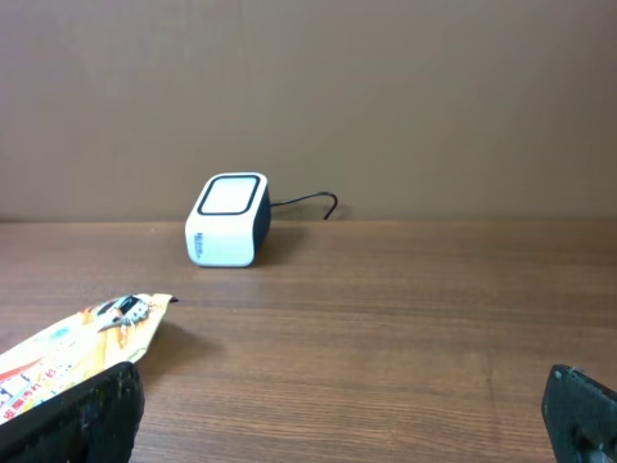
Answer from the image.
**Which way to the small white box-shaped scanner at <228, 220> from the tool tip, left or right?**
left

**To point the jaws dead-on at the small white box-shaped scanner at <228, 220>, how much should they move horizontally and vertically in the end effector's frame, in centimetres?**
left by 14.4 cm, down by 13.1 cm

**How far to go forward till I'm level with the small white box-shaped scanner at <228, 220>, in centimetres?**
roughly 39.9 cm

